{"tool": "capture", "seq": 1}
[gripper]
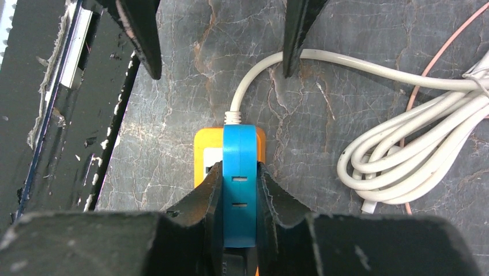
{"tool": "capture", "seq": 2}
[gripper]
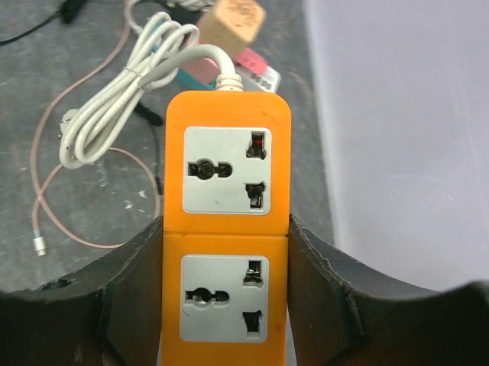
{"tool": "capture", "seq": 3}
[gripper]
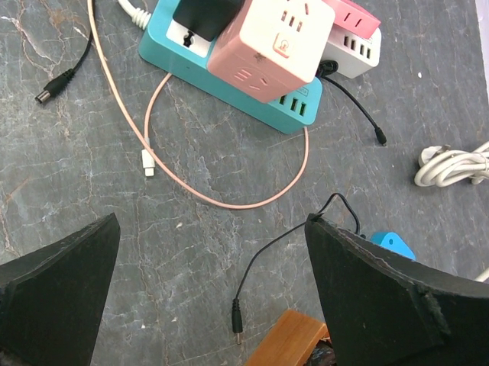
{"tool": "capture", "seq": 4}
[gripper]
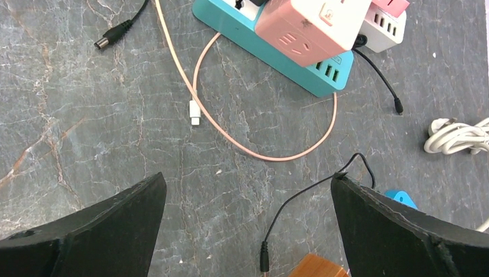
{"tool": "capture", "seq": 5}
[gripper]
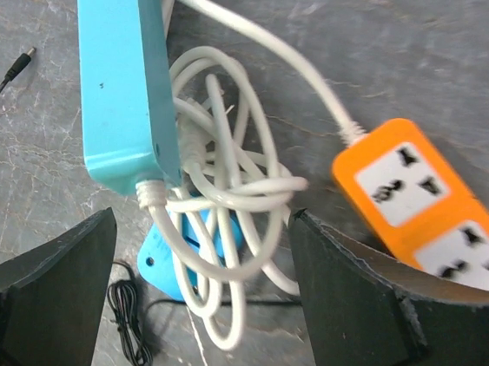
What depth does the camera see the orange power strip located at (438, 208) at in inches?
Estimated at 7.9 in.
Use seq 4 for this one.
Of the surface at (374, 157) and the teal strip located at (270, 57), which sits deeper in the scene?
That's the surface at (374, 157).
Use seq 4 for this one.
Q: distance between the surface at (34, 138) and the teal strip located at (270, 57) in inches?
~7.8 in
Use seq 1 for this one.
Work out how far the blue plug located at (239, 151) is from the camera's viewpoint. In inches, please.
Its depth is about 4.6 in.
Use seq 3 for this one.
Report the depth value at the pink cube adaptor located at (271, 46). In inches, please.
Somewhere near 8.2 in.
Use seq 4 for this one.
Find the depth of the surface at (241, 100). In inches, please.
That's 10.8 in.
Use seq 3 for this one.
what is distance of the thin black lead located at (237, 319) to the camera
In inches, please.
Estimated at 10.7 in.
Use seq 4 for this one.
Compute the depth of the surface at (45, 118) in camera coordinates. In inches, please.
Somewhere near 8.1 in.
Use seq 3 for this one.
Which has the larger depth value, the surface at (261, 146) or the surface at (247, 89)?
The surface at (261, 146) is deeper.
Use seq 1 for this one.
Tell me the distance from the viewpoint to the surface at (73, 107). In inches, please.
The camera is 8.7 in from the surface at (73, 107).
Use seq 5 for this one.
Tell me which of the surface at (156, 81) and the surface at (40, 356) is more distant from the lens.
Looks like the surface at (156, 81).
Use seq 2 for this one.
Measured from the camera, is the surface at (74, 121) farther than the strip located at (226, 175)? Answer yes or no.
yes
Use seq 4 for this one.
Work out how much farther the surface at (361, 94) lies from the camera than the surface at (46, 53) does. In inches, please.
Approximately 5.3 in.
